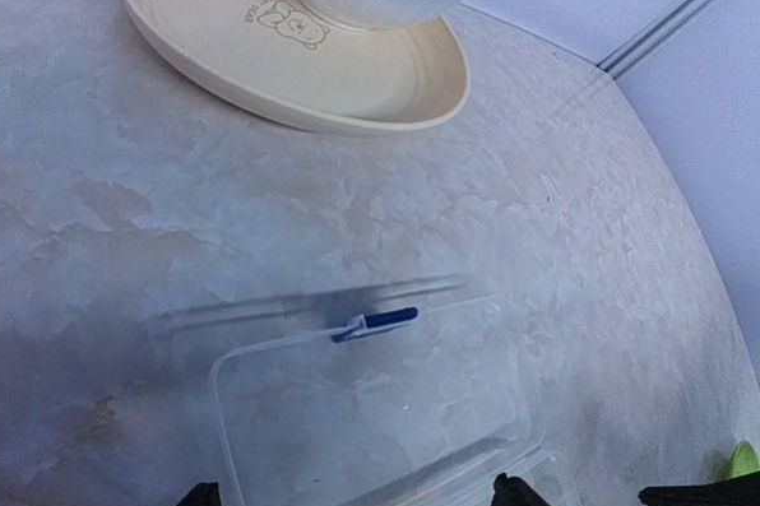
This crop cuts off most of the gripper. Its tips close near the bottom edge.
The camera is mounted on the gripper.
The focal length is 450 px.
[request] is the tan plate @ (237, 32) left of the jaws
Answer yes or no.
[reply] Yes
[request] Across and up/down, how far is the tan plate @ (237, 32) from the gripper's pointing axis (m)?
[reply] 0.057 meters left, 0.111 meters up
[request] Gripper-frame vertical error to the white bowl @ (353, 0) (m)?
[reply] 0.127 meters up
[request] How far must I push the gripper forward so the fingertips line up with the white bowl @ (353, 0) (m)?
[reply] Around 0.174 meters
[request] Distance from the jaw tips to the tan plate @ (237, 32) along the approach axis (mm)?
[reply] Around 163 millimeters
